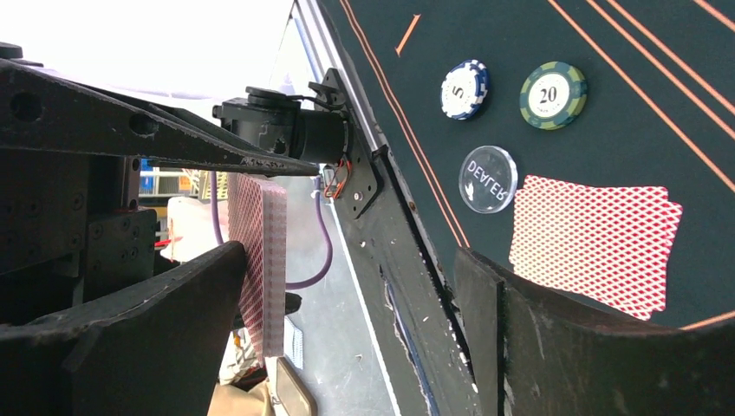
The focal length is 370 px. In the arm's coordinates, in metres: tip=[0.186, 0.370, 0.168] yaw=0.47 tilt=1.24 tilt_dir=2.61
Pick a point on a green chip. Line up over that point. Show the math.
Green chip: pixel (555, 86)
Going straight down, the gripper lands at: (561, 238)
Offset right in the image ~ 0.005 m
Offset up in the image ~ 0.092 m
Image right, in the arm's axes = (cos(yaw), sin(yaw)) = (cos(0.47), sin(0.47)) = (0.892, 0.453)
Image up, in the arm's axes = (-sin(yaw), cos(yaw)) = (-0.453, 0.892)
Move = offset right * image right + offset up * image up = 0.005 * (0.892, 0.453) + 0.092 * (-0.453, 0.892) = (-0.037, 0.084) m
Target = tip + move = (0.186, 0.370) + (-0.037, 0.084) = (0.149, 0.454) m
Length of the move = sqrt((-0.037)**2 + 0.084**2) = 0.092 m
Lined up before moving (within 0.02 m)? 0.092 >= 0.02, so no
